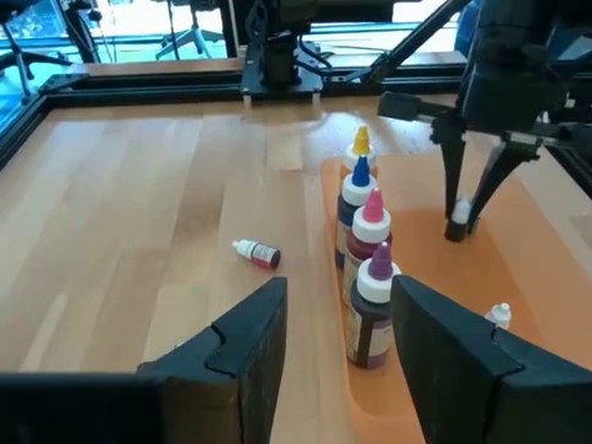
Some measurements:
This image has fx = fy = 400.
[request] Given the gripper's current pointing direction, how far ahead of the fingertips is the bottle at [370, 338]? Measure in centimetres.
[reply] 13.9 centimeters.
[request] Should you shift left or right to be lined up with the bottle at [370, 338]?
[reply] Right.
